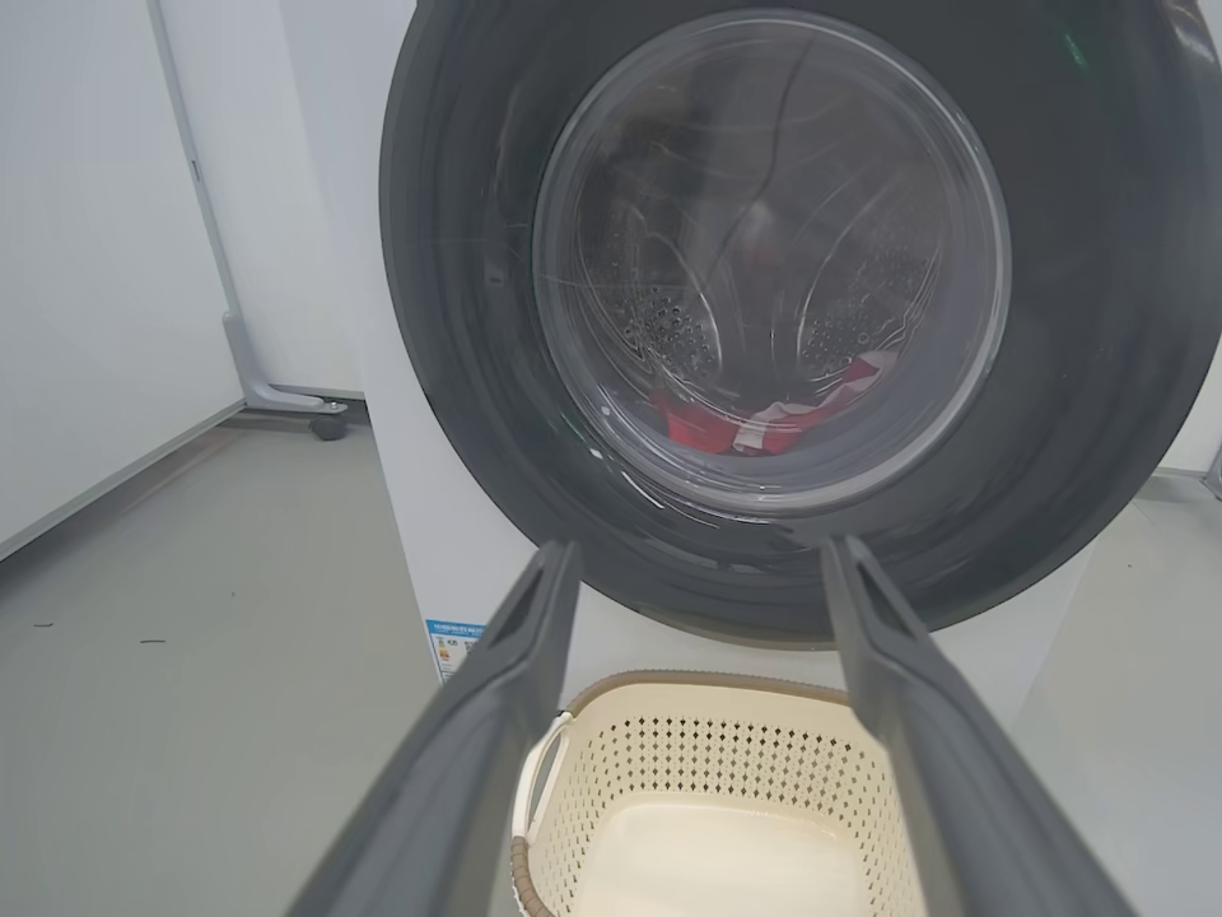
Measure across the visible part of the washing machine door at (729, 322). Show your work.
Real size: about 43.4 cm
Opposite edges: (400, 322), (1221, 322)
Apparent size = 1221 - 400 = 821 px
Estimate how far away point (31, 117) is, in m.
0.672
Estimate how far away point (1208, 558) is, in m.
0.890
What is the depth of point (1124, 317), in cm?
30.0
